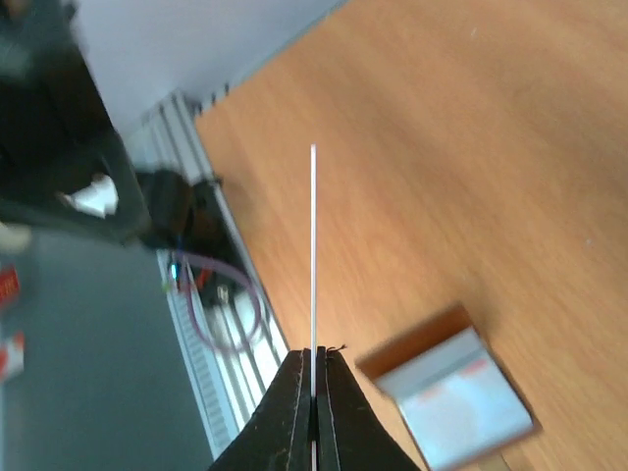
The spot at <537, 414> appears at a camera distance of 323 mm.
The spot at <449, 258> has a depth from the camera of 398 mm.
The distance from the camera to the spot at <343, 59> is 556 mm.
